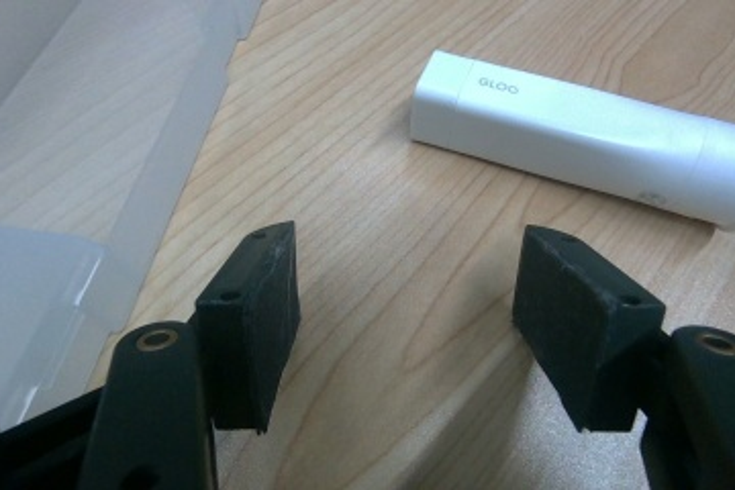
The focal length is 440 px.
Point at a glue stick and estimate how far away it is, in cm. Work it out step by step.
Position in the image: (599, 137)
Edge pixels: (590, 188), (612, 94)
Size in pixels = sqrt((612 - 590)**2 + (188 - 94)**2) = 97 px
True size ~ 2.4 cm
Distance from the camera = focal length * true size / size in pixels = 440 * 2.4 / 97 = 10.9 cm
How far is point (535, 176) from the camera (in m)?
0.13
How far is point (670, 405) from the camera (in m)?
0.06
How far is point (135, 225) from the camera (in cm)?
11.8
